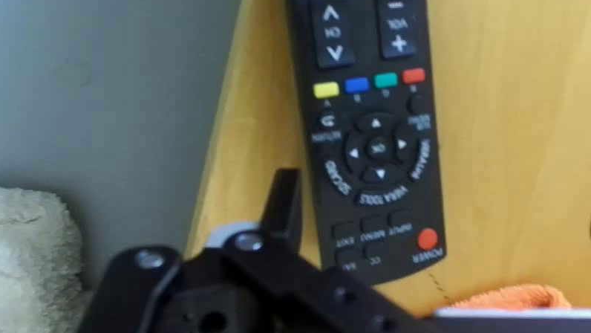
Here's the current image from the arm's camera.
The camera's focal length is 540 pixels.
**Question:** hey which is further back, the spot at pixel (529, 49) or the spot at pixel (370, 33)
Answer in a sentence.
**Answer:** I think the spot at pixel (529, 49).

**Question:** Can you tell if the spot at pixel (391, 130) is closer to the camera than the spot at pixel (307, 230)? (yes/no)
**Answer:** yes

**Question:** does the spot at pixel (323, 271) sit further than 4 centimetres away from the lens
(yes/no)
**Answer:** yes

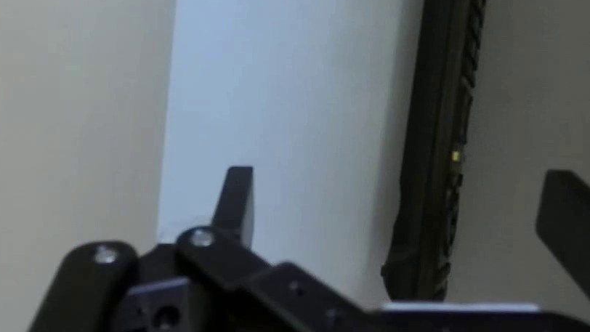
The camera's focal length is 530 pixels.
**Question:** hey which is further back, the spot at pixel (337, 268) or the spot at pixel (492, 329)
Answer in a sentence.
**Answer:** I think the spot at pixel (337, 268).

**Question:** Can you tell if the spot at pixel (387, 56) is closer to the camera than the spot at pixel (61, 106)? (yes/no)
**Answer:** no

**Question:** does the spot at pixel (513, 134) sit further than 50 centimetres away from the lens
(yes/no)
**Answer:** no

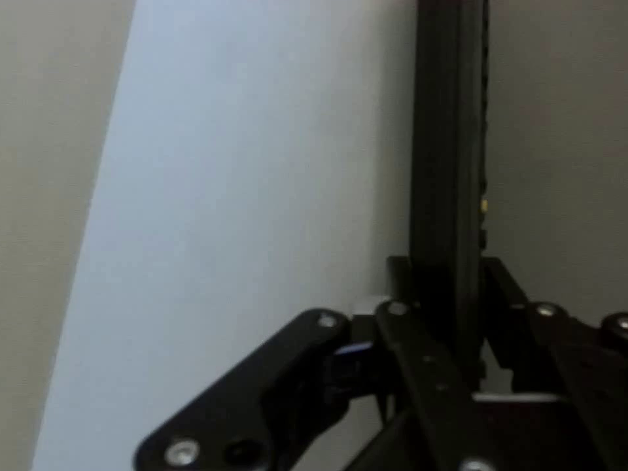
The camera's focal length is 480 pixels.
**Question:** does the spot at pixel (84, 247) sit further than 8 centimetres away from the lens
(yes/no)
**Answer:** yes

